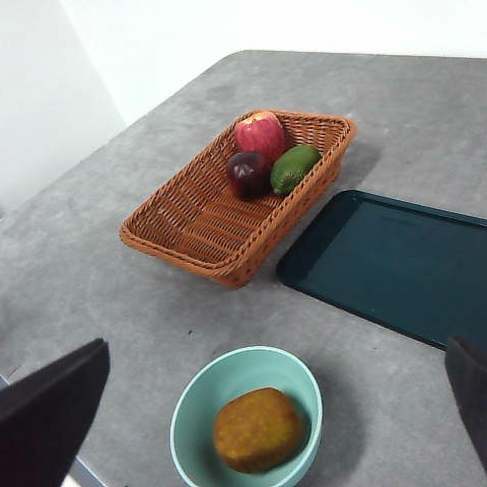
how much further forward from fingertips to the plate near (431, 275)
Answer in cm.
Answer:
30.9
how much further forward from fingertips to the yellowish fruit
Answer in cm.
Answer:
16.7
how much further forward from fingertips to the bowl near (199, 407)
Answer in cm.
Answer:
19.7
how far up or down should you move the gripper, in its own frame, to line up on the yellowish fruit, in cm? Positive means down.
Answer:
18.4
